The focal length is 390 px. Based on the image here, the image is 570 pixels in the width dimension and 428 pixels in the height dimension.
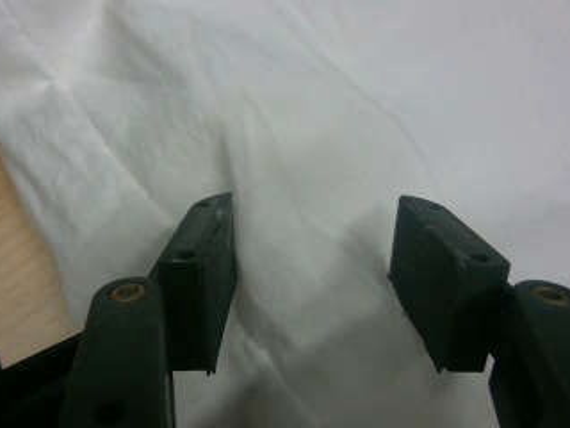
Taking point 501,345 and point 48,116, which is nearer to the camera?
point 501,345

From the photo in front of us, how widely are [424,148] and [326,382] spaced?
107 millimetres

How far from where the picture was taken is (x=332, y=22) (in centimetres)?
18.1

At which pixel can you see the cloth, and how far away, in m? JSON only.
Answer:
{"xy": [330, 107], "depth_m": 0.158}

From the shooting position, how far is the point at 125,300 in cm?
6.7

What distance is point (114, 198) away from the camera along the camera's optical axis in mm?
110

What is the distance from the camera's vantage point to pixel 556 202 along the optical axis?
6.51 inches

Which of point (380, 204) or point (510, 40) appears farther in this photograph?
point (510, 40)

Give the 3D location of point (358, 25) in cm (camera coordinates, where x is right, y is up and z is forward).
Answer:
(3.5, 8.9, 18.4)

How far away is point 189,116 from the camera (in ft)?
0.43

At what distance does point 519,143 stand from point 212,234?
16.0 centimetres

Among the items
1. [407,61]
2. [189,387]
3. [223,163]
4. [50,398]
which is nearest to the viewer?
[50,398]

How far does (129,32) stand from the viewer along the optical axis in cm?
14.7

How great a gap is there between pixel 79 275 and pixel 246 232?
0.156 feet

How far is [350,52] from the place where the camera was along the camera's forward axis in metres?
0.18

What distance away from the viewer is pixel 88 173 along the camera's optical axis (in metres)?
0.11

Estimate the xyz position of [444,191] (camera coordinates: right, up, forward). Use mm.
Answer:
(61, 9, 149)

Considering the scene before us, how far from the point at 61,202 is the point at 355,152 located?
0.325 ft
